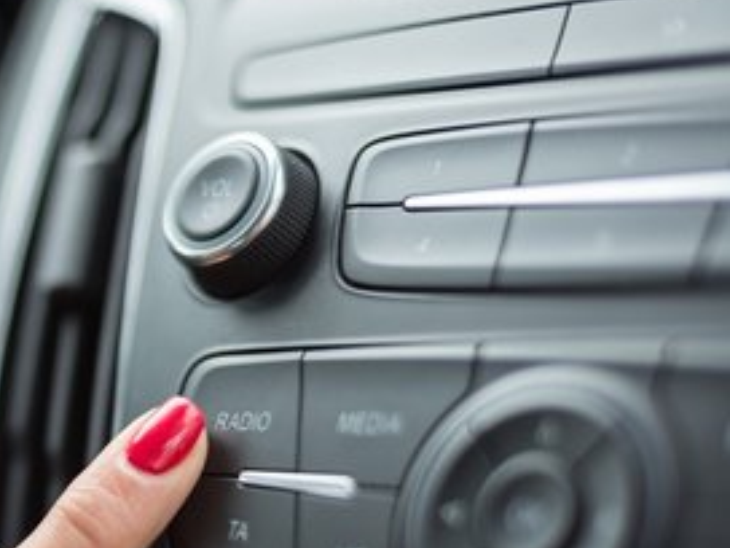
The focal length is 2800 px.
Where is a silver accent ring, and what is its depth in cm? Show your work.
Pixel: (253, 213)
Endpoints: (183, 261), (272, 143)
Apparent size = sqrt((272 - 183)^2 + (261 - 143)^2) = 148 px
Actual size ≈ 2.5 cm
Distance = focal length * actual size / apparent size = 2800 * 2.5 / 148 = 47.3 cm
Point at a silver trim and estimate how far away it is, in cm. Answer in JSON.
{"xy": [22, 213], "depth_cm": 56.1}
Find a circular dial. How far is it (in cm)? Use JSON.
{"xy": [535, 514], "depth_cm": 44.0}
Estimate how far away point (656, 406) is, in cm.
43.1
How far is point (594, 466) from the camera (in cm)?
43.5
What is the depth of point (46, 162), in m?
0.56
